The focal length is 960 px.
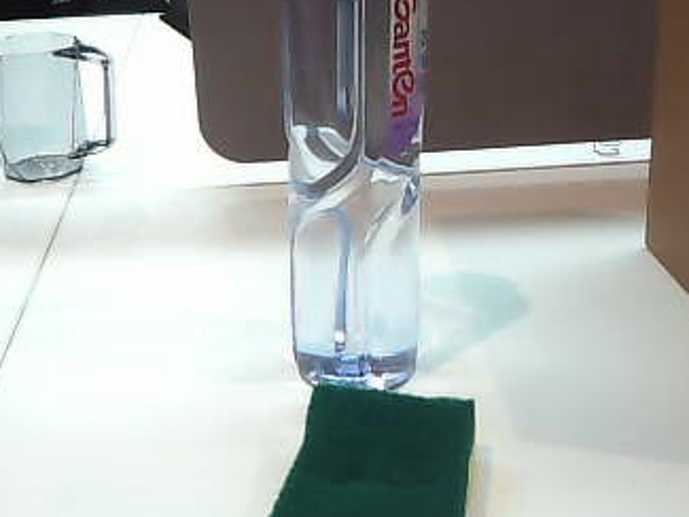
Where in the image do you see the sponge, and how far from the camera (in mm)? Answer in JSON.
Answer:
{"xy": [380, 511], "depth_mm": 351}

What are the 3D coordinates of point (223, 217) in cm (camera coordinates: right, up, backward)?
(-8.5, 2.9, -67.4)

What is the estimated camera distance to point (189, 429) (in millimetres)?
443

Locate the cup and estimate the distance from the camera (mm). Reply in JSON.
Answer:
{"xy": [34, 107], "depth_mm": 712}

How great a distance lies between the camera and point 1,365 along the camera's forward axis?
0.50 meters

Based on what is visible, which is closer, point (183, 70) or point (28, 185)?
point (28, 185)

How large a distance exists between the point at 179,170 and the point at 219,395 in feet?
1.10

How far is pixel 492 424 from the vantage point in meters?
0.45

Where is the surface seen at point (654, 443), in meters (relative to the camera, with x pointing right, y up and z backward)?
(0.133, -0.080, -0.433)

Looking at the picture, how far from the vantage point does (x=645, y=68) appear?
0.71 meters

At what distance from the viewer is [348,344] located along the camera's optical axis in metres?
0.46

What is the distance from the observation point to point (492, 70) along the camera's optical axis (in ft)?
2.30

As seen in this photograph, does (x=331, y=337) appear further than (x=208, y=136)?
No

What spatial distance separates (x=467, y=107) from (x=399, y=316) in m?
0.29

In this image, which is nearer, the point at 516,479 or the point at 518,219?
the point at 516,479

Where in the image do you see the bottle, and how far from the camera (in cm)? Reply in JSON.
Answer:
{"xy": [352, 132], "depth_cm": 41.1}

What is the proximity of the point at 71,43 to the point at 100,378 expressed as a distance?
13.64 inches

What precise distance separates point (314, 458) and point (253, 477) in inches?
1.82

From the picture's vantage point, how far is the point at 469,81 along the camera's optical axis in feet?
2.31

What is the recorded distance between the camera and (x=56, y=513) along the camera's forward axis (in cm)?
39.1
